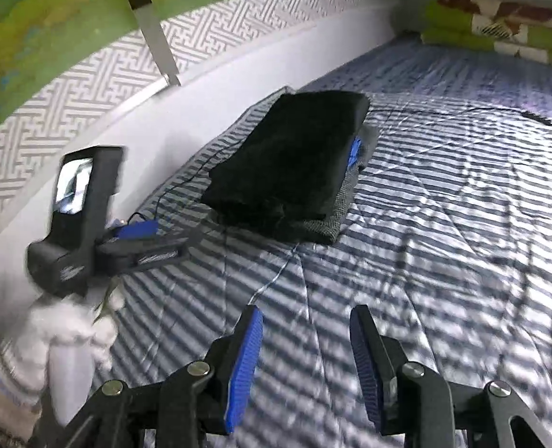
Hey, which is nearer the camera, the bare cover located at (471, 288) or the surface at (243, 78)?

the bare cover located at (471, 288)

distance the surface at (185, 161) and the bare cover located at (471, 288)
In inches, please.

27.2 inches

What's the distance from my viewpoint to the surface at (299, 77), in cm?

87.3 centimetres

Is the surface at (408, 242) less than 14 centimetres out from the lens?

nope

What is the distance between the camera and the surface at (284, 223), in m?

0.380 metres

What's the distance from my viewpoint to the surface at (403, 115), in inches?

21.5 inches

